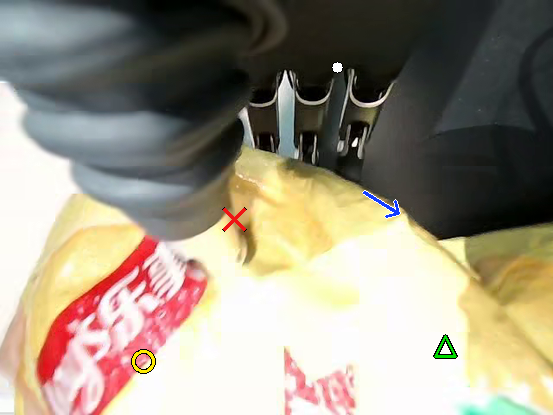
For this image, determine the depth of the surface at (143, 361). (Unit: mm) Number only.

81

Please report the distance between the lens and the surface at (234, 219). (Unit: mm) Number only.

79

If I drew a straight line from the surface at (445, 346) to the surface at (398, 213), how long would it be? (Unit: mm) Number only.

37

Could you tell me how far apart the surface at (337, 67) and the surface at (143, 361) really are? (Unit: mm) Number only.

106

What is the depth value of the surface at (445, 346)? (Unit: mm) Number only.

71

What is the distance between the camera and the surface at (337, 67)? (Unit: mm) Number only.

83

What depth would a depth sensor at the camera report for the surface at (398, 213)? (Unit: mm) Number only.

82

